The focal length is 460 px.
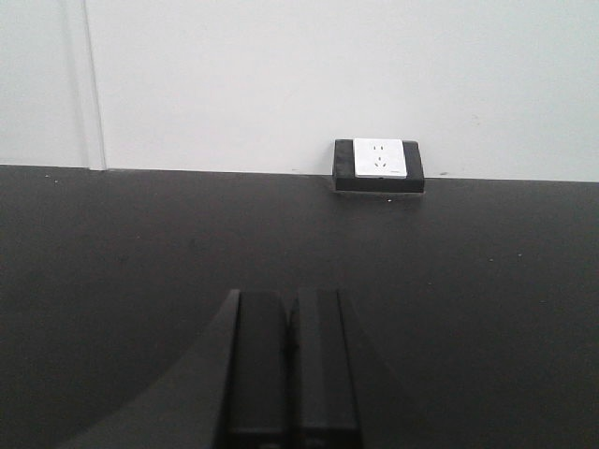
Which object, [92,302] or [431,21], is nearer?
[92,302]

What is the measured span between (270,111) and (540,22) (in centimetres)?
45.5

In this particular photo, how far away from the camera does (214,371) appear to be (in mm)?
84

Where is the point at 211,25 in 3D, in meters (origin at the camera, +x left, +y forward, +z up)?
(0.132, 0.759, 0.293)

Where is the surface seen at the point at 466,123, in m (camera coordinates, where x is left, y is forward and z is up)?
(-0.300, 0.811, 0.141)

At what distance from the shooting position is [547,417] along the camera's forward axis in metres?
0.33

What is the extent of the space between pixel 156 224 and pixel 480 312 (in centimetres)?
40.8

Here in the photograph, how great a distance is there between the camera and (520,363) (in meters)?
0.38

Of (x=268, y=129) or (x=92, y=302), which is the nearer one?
(x=92, y=302)

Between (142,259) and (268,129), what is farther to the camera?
(268,129)

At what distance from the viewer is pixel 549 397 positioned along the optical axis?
0.35 metres

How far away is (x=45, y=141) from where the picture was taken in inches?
32.96

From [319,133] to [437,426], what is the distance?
1.893ft

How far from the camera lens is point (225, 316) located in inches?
4.13

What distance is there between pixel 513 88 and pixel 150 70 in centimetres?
61.0

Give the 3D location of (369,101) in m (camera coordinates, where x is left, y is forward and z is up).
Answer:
(-0.131, 0.801, 0.179)

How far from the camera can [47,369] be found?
0.36 metres

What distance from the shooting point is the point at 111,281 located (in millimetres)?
484

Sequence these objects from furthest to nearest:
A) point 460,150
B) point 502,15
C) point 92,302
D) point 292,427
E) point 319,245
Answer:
point 460,150
point 502,15
point 319,245
point 92,302
point 292,427

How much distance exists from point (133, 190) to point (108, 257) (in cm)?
23.5

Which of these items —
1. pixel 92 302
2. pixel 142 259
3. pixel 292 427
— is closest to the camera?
pixel 292 427

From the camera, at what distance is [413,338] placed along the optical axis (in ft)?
1.35

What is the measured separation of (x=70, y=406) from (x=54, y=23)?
65.6 centimetres
